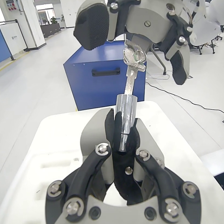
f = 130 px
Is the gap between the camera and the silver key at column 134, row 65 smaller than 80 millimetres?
No
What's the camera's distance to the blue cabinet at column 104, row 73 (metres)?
0.656 metres
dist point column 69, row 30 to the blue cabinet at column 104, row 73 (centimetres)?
746.7 centimetres
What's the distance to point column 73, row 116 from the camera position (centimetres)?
66.3 centimetres
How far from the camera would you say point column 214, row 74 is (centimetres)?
240.2 centimetres
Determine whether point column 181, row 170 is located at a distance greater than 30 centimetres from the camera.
Yes
